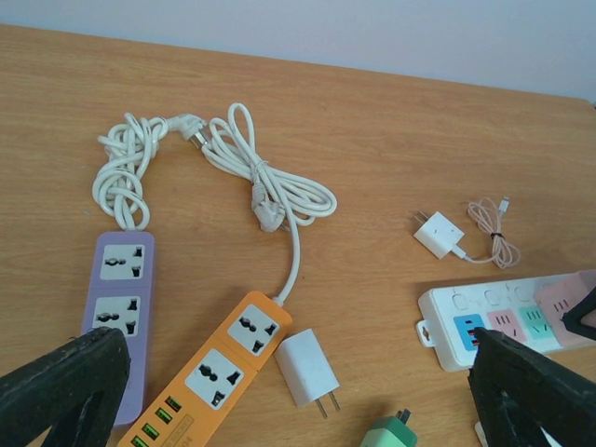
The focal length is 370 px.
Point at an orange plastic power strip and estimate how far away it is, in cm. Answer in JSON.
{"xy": [189, 410], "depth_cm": 26.6}
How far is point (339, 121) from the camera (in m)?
0.54
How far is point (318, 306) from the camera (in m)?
0.37
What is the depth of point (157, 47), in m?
0.54
